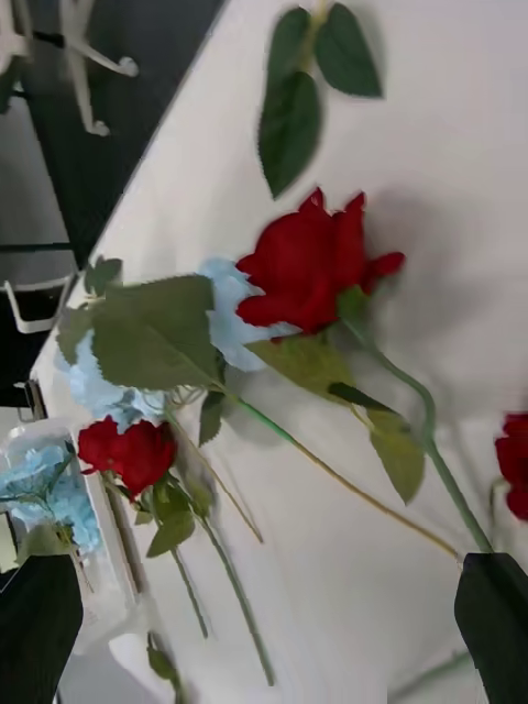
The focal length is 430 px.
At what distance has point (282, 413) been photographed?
1.118 feet

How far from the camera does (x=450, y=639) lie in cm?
26.0

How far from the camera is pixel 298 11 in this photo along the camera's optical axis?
24.3cm

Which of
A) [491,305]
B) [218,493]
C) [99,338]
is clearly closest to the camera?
[491,305]

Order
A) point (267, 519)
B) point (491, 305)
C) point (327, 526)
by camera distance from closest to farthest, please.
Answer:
point (491, 305) < point (327, 526) < point (267, 519)

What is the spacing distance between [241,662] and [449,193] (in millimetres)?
527

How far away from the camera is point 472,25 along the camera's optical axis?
186mm

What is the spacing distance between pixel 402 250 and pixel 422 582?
8.01 inches

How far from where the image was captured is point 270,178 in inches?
11.47

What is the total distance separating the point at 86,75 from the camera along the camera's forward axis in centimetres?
197.7

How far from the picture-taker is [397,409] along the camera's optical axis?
0.256 metres

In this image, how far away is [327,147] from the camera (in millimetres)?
256

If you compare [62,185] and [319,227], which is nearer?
[319,227]

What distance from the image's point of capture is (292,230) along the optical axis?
0.213m

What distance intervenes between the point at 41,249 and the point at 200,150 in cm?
173.8

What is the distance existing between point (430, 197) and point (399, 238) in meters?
0.026

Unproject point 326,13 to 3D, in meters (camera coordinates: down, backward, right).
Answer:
(-0.185, -0.233, 0.037)

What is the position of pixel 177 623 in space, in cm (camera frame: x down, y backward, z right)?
(39.3, -62.5, -11.7)

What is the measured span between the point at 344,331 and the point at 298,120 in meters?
0.132

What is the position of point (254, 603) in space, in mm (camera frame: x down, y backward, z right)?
(254, -436, -4)

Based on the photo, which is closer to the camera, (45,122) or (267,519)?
(267,519)

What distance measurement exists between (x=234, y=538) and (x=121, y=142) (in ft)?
6.865

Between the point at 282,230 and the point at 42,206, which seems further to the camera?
the point at 42,206
